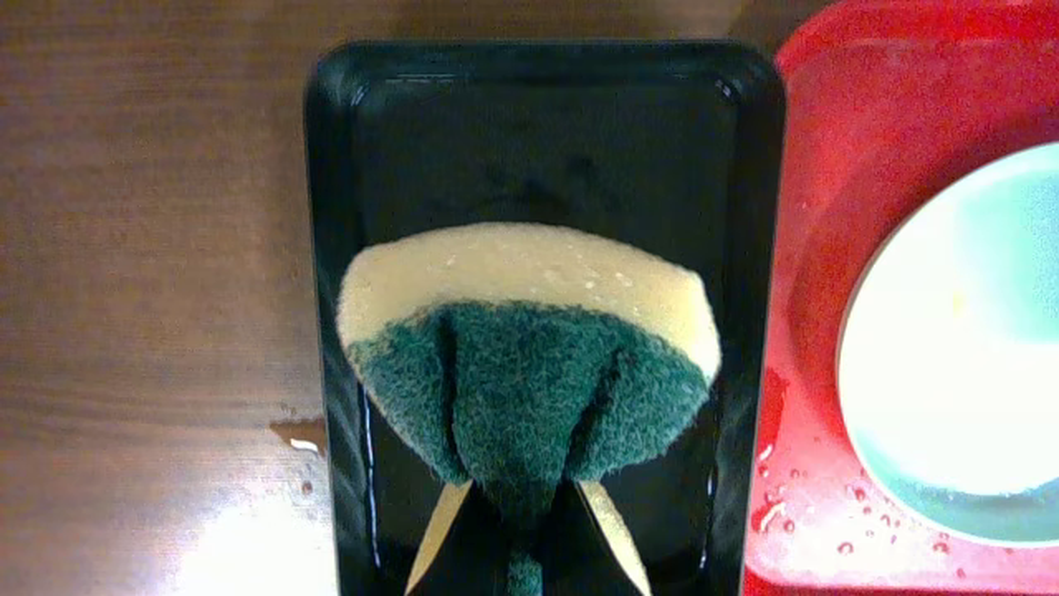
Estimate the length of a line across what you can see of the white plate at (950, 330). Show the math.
Real size ≈ 16.4 cm
Edges: (948, 189), (948, 528)
Apparent size = 528 - 189 = 339 px
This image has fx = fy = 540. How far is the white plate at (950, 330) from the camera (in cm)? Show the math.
Distance from the camera = focal length · real size / apparent size = 540 · 16.4 / 339 = 26.1 cm
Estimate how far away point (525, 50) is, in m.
0.210
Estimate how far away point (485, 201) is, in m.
0.252
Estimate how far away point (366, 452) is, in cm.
27.0
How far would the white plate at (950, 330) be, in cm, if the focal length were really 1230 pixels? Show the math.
Distance from the camera = focal length · real size / apparent size = 1230 · 16.4 / 339 = 59.5 cm
